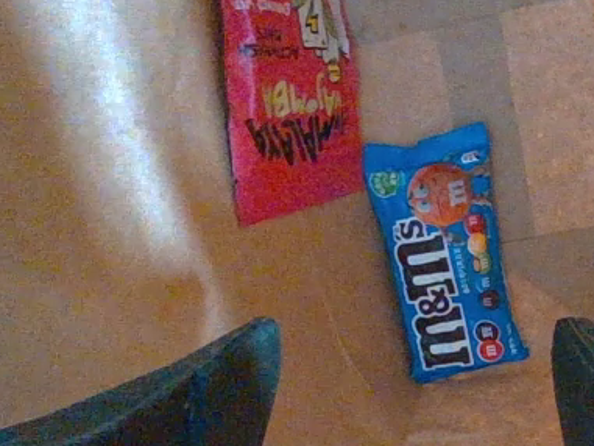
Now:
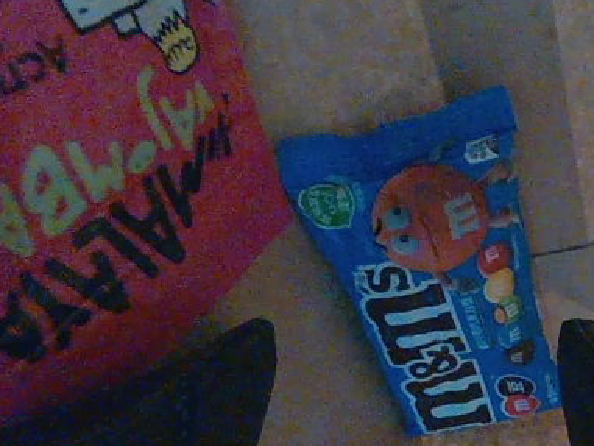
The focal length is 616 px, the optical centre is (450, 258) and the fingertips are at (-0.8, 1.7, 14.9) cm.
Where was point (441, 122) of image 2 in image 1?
[450, 140]
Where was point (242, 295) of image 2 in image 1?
[333, 214]
